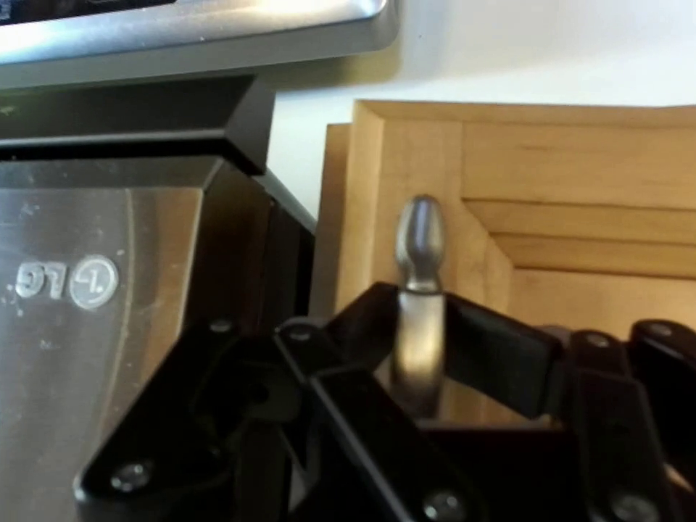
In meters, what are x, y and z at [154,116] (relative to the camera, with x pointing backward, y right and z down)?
(-0.201, -0.075, -0.056)

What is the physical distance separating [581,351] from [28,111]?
23.2cm

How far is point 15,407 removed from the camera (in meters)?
0.169

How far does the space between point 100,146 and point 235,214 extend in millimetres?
60

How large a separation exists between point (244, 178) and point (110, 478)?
14.2 centimetres

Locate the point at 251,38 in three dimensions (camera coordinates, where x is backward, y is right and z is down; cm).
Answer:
(-53.7, -9.8, -22.7)

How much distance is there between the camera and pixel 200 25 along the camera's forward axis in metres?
0.534

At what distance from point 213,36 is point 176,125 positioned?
395 millimetres

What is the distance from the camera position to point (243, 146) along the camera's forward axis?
0.203 metres

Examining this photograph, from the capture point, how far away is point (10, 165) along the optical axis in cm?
20.1

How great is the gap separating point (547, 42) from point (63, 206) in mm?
551

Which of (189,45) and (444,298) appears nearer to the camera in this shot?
(444,298)

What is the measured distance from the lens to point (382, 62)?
62.9 centimetres

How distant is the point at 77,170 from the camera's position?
0.192 m

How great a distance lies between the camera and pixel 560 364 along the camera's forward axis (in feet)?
0.352

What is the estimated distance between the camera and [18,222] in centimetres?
18.9

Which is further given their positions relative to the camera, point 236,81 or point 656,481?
point 236,81

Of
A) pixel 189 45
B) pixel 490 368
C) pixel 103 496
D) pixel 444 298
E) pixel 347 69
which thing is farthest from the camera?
pixel 347 69

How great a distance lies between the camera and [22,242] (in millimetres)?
186

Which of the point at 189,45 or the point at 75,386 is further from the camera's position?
the point at 189,45

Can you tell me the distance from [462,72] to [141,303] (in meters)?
0.527

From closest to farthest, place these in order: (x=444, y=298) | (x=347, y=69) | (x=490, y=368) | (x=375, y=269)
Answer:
(x=490, y=368) → (x=444, y=298) → (x=375, y=269) → (x=347, y=69)

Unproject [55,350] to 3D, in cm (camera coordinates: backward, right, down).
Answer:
(-17.1, -9.7, 3.0)
